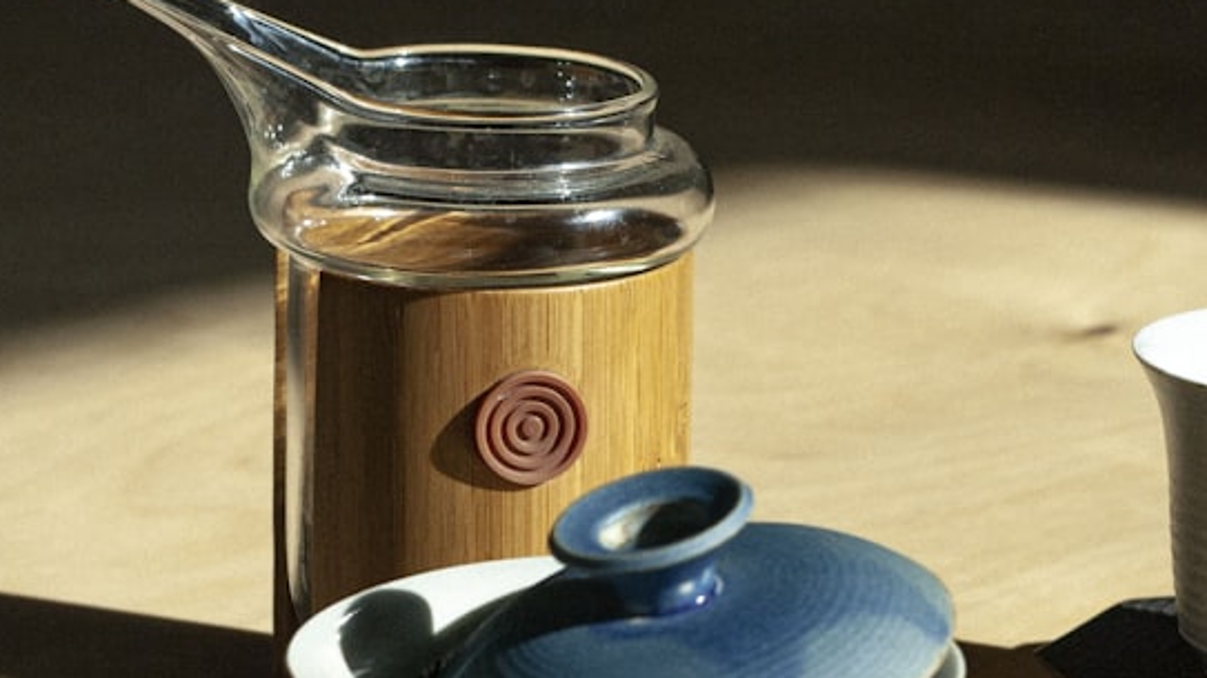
Operator: Looking at this photo, what's the depth of the glass pitcher? Report lengths in metres.
Robot: 0.729
Operator: I need the width of the glass pitcher. Report lengths in metres.
Robot: 0.087
Operator: Please estimate how far the gaiwan lid @ (692, 636) lies from the glass pitcher @ (445, 287). Report lengths in metres.
Robot: 0.100
